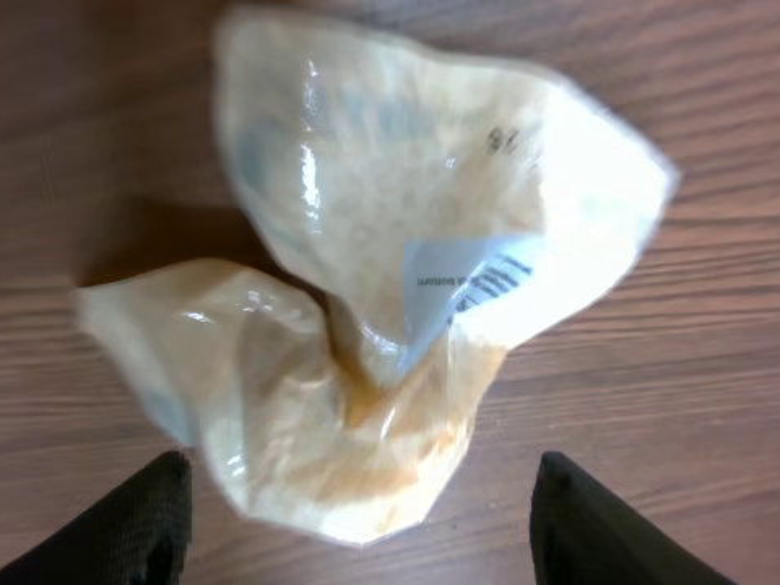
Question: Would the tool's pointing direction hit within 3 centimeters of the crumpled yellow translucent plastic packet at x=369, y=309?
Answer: yes

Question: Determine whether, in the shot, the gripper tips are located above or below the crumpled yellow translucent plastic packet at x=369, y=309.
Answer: below

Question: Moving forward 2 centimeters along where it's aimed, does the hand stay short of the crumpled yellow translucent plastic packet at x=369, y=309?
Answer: yes

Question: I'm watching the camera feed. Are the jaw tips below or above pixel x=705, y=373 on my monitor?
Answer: below

